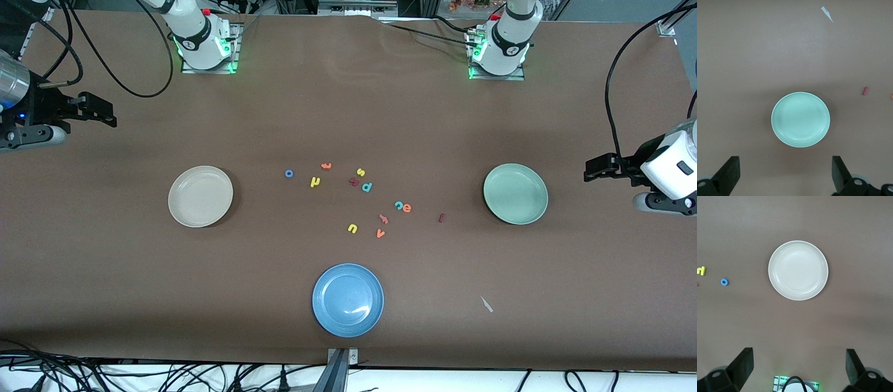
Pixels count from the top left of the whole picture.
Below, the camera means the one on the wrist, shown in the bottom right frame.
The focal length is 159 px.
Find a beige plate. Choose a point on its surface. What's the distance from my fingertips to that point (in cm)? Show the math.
Where the fingertips would meet: pixel (801, 352), depth ≈ 16.4 cm
Beige plate: pixel (799, 270), depth ≈ 54.3 cm
Forward = object depth − fingertip depth = 54.3 − 16.4 = 37.9 cm
Right of the fingertips ≈ -3.3 cm
Down from the fingertips ≈ -14.3 cm
Straight-line distance = √(forward² + right² + down²) = √(37.9² + (-3.3)² + (-14.3)²) = 40.6 cm
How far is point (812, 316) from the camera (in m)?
0.594
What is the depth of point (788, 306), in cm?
58.6
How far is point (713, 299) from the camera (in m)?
0.592
